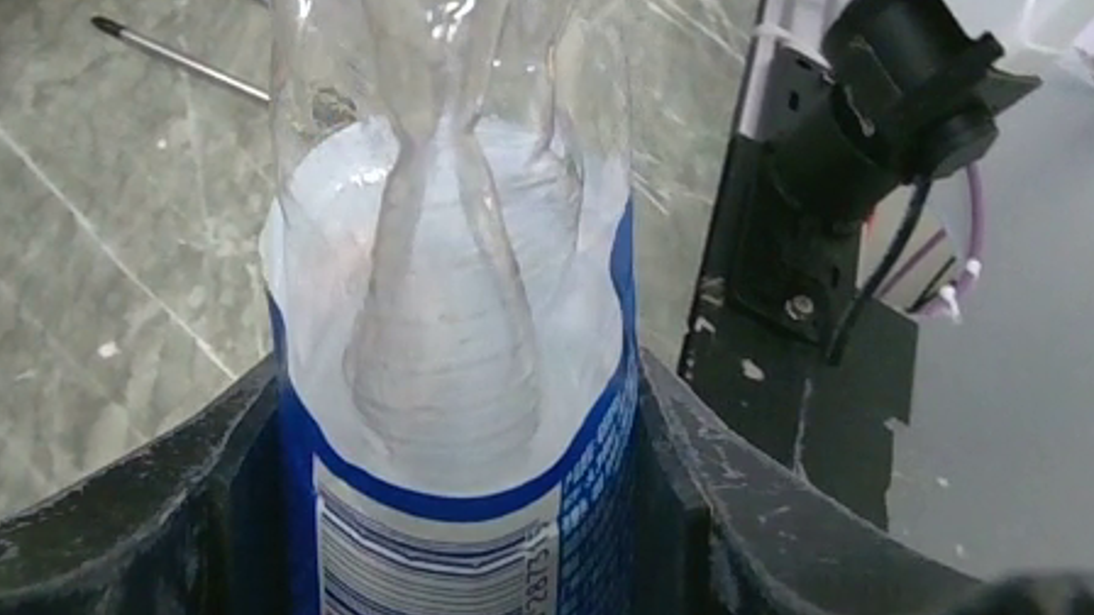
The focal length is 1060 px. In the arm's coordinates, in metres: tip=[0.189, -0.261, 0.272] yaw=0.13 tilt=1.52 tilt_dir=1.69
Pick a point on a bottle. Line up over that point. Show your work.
Bottle: pixel (457, 257)
Where the gripper would land: (476, 362)
Gap right in the image ≈ -0.016 m
Gap up in the image ≈ -0.014 m (as if seen from straight overhead; perspective puts the point's pixel above the landing spot)
Image right, in the arm's axes = (cos(yaw), sin(yaw)) = (cos(0.13), sin(0.13)) = (0.992, 0.130)
Image up, in the arm's axes = (-sin(yaw), cos(yaw)) = (-0.130, 0.992)
Move = gap right * image right + gap up * image up = -0.016 * (0.992, 0.130) + (-0.014) * (-0.130, 0.992) = (-0.014, -0.016) m
New position = tip + move = (0.189, -0.261) + (-0.014, -0.016) = (0.175, -0.277) m
Distance to move = sqrt((-0.014)^2 + (-0.016)^2) = 0.021 m
Already lined up (within 0.02 m)? 0.021 >= 0.02, so no
